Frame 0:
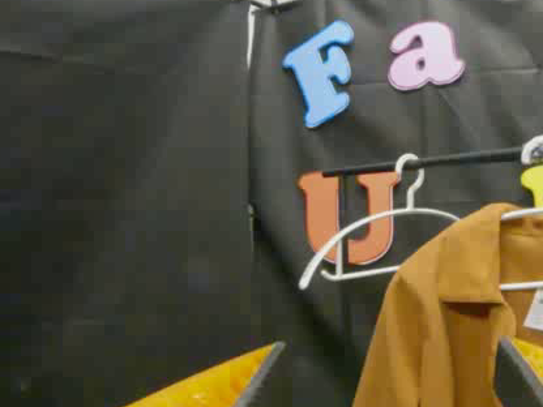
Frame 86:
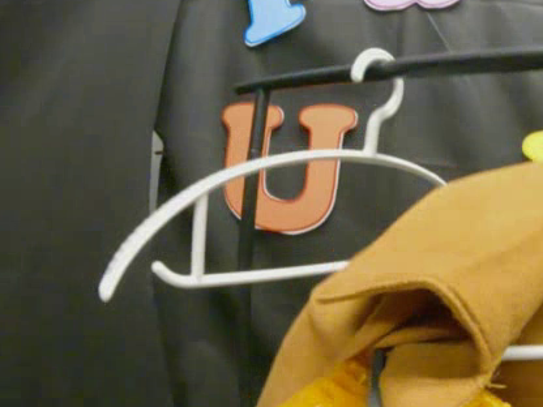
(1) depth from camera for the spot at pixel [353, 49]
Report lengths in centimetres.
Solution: about 77.0 cm
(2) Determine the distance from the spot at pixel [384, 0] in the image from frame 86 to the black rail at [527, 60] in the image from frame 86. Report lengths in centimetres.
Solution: about 65.8 cm
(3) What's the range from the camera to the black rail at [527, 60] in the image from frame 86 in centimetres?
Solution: about 19.1 cm
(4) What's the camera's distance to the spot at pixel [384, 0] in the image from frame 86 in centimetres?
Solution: about 73.3 cm
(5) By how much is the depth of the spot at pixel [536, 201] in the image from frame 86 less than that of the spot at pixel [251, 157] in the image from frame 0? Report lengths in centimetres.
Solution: 117.7 cm
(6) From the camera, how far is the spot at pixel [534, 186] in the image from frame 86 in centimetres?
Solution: about 14.2 cm
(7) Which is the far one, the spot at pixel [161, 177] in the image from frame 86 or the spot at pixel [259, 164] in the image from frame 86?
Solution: the spot at pixel [161, 177] in the image from frame 86
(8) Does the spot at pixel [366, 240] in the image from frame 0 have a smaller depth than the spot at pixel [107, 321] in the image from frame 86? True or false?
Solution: false
